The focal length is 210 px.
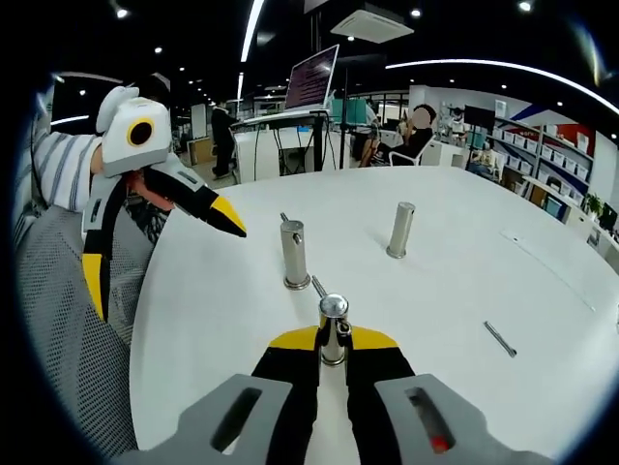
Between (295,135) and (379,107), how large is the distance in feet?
14.39

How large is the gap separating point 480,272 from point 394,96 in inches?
251.81

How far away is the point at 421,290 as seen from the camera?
184mm

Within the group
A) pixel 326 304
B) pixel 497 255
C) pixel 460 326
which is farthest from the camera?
pixel 497 255

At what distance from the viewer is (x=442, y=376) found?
0.10 metres

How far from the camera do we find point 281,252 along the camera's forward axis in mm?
237

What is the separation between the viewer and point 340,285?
193 millimetres

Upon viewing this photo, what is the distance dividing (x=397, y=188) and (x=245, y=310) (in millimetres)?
416

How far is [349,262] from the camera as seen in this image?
22.3 centimetres

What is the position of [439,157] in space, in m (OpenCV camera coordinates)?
(1.893, -1.279, 2.750)

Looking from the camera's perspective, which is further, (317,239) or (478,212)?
(478,212)

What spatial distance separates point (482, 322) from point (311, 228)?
0.791ft

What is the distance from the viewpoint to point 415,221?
30.7 centimetres

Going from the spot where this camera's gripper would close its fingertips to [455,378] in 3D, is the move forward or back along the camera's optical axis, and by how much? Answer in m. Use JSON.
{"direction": "back", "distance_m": 0.025}

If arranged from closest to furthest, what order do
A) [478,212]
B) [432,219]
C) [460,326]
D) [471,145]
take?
[460,326] < [432,219] < [478,212] < [471,145]

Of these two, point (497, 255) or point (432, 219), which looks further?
point (432, 219)

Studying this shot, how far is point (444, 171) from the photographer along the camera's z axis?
0.68 meters

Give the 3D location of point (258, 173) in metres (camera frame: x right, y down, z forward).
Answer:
(-0.640, -0.628, 1.920)

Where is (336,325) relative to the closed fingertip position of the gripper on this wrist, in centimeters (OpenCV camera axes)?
(0.2, -2.0, -3.6)

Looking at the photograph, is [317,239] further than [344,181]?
No

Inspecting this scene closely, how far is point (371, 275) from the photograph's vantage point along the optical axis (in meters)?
0.20

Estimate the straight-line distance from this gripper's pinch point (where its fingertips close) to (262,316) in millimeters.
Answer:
65

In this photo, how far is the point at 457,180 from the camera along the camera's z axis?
22.84 inches

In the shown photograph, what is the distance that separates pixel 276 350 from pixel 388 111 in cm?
624.9

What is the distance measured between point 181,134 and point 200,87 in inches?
56.73

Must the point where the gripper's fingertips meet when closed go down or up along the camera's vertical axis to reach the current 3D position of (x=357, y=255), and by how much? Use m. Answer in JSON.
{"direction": "up", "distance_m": 0.040}

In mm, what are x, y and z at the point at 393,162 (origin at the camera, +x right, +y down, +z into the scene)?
(742, -780, 1966)
